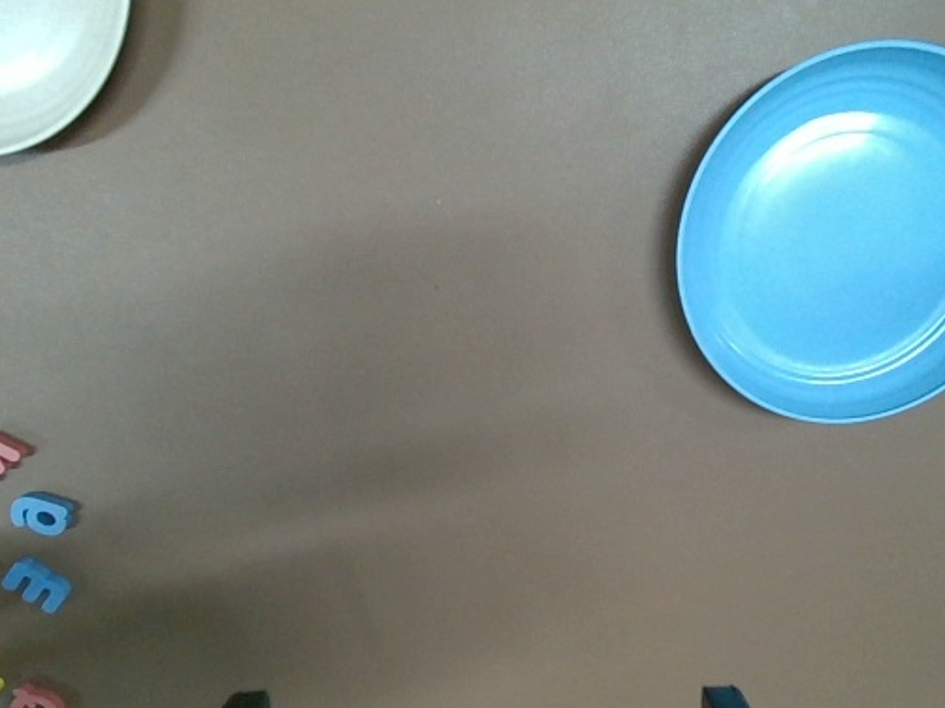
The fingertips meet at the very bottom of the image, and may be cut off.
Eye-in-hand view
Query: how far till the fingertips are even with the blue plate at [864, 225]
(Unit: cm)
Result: 25.3 cm or so.
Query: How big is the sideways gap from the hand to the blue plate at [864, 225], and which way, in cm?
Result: For the blue plate at [864, 225]: 19.4 cm right.
